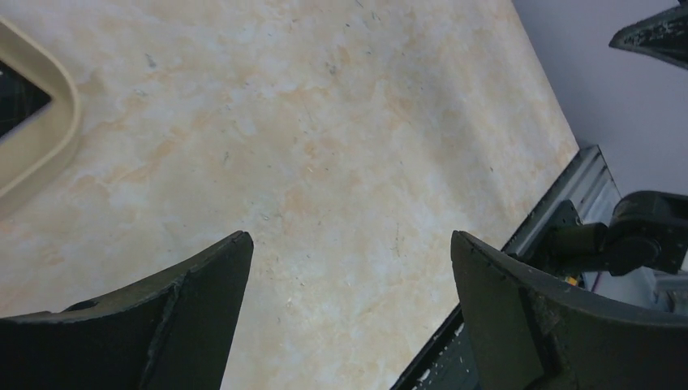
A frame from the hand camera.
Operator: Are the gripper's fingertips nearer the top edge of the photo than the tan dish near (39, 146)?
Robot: no
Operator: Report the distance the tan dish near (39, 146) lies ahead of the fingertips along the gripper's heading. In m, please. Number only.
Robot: 0.064
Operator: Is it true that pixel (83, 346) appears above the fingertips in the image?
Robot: no
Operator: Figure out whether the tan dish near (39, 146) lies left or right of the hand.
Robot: left
